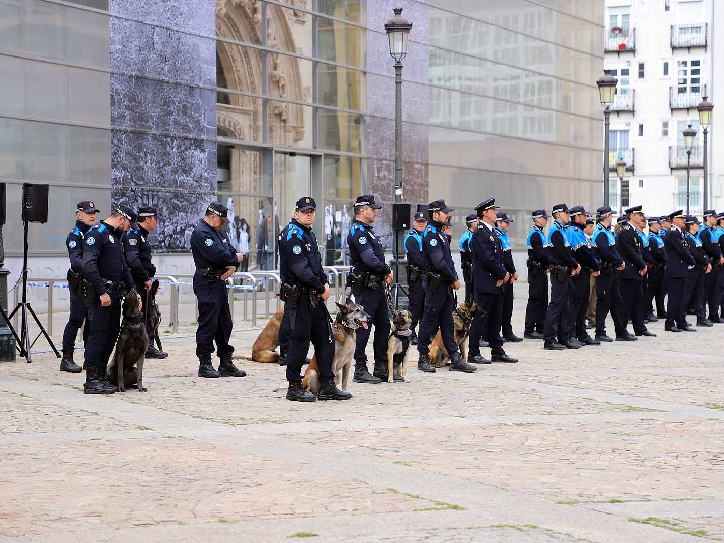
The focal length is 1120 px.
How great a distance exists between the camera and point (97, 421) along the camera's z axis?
935cm

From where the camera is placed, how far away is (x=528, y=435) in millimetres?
8690

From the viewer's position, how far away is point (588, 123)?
4151 centimetres

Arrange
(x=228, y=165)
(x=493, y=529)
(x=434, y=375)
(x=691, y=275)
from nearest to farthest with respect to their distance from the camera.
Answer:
(x=493, y=529), (x=434, y=375), (x=691, y=275), (x=228, y=165)

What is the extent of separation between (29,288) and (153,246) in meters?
3.20

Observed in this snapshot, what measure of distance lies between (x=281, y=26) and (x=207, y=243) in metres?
16.3

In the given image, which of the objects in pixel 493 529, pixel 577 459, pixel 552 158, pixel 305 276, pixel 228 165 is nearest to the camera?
pixel 493 529

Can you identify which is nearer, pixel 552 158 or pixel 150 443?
pixel 150 443

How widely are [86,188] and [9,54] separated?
3.02 meters

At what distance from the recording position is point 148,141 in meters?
23.7

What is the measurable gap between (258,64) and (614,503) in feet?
71.1

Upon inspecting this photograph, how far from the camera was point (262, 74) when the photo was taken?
88.4 feet

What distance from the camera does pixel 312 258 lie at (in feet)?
35.0

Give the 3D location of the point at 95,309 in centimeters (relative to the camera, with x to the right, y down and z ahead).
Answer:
(-266, 38, 1122)

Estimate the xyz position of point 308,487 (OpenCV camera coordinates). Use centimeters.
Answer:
(-32, 132, 682)

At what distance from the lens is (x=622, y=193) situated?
65161 millimetres

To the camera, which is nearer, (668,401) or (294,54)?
(668,401)

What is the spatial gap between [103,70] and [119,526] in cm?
1815

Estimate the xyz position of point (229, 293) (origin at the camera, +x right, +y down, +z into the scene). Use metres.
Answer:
(-2.21, 0.36, 18.66)

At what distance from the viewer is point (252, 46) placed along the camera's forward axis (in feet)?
87.1

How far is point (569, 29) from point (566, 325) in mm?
26403

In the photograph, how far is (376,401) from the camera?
416 inches

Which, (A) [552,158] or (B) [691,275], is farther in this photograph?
(A) [552,158]
